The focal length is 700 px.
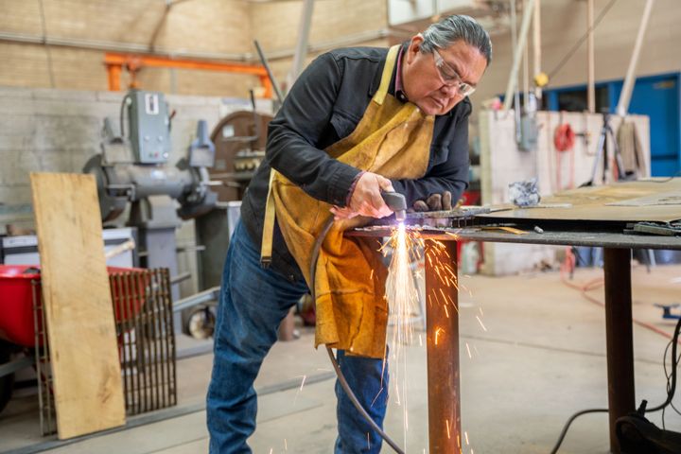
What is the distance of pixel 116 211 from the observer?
4.64m

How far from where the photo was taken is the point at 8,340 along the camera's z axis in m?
3.15

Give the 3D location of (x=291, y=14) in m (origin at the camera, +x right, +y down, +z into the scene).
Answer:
(-0.92, -4.02, 13.26)

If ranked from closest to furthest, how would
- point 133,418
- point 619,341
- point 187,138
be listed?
1. point 619,341
2. point 133,418
3. point 187,138

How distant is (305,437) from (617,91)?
8855 mm

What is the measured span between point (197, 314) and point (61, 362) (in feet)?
6.39

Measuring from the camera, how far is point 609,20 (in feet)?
33.4

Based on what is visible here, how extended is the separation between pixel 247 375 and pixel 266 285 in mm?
274

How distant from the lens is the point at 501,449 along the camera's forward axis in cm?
266

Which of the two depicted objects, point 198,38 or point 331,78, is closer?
point 331,78

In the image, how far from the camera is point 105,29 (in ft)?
41.4

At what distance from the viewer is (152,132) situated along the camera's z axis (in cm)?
471

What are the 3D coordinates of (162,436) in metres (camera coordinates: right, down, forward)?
(-0.75, 0.88, 2.93)

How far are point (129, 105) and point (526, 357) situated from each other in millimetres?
3056

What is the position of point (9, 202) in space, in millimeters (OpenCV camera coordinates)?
(-2452, -179, 5195)

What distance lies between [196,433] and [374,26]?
9577 millimetres

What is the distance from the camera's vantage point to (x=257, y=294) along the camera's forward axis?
6.66ft

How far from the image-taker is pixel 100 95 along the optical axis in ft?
18.5

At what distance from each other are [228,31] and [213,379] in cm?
1269

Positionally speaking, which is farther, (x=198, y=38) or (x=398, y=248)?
(x=198, y=38)

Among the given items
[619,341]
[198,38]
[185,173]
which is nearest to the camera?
[619,341]

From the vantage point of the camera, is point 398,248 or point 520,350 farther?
point 520,350

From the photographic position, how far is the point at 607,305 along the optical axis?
97.5 inches
